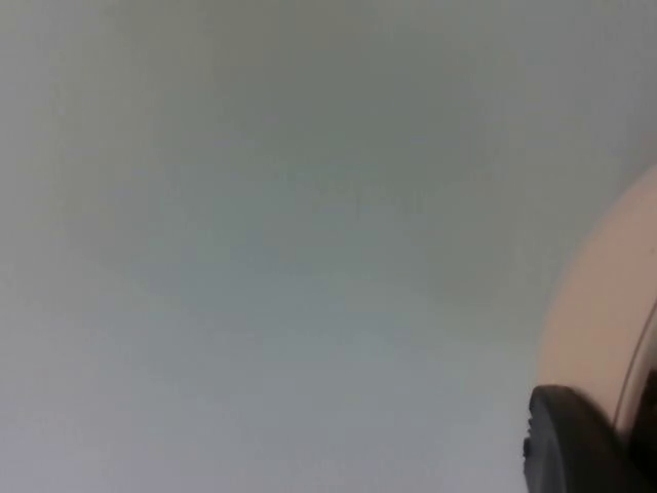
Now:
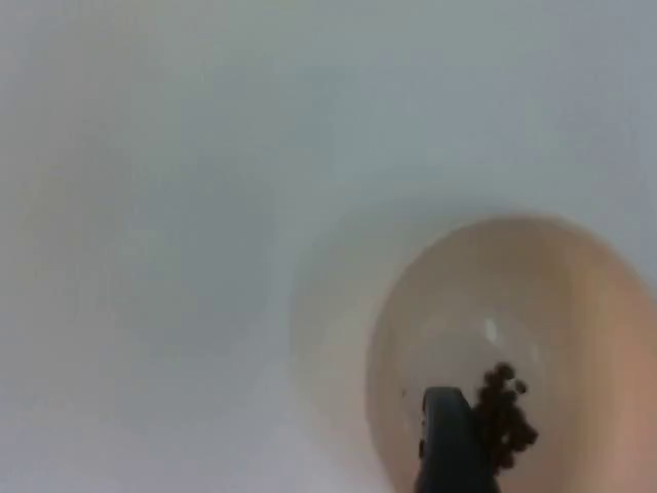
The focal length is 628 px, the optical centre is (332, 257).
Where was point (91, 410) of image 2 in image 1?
[12, 151]
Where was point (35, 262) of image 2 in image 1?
out of view
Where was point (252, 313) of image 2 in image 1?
[188, 38]
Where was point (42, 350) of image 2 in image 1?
out of view
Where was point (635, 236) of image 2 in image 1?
out of view
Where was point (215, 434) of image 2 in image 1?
[151, 187]
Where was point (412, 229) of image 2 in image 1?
out of view
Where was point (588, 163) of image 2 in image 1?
out of view
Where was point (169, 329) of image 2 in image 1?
[88, 57]
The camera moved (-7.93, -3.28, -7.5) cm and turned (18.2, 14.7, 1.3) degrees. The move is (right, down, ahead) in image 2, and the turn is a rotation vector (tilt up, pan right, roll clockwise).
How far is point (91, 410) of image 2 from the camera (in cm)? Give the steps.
In image 1: (12, 151)
Lens distortion: small
With the camera's turn undone = (12, 151) rotated by (-18.2, -14.7, -1.3) degrees = (-228, 363)
Disparity in x = -228 - 91 = -319 px
Pixels from centre = -228 - 332 = -560 px
Depth = (focal length * move right - pixels from centre * move ahead) / disparity = (628 * (-7.93) - (-560) * (-7.5)) / (-319) = (-4980.04 - 4200) / (-319) = -9180.04 / (-319) = 28.8 cm
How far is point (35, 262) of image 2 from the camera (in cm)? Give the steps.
In image 1: out of view, so can't triangulate
Depth by eye: about 29.2 cm
